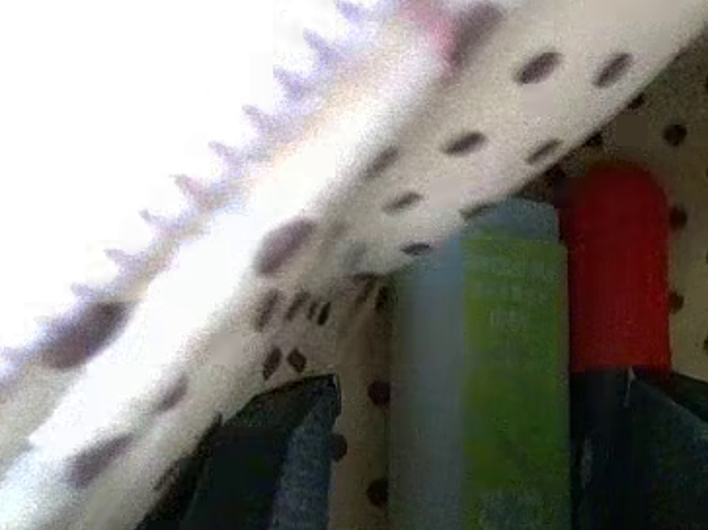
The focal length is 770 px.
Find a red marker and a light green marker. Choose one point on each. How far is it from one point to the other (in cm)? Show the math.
Red marker: pixel (615, 283), depth ≈ 11.6 cm
Light green marker: pixel (480, 488), depth ≈ 10.2 cm
Gap across the image ≈ 3.5 cm
Depth gap = 11.6 − 10.2 = 1.4 cm
Straight-line distance = √(gap across the image² + depth gap²) = √(3.5² + 1.4²) = 3.8 cm
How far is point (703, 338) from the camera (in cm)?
12.5
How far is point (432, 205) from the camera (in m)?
0.093
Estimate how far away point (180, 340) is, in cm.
6.4
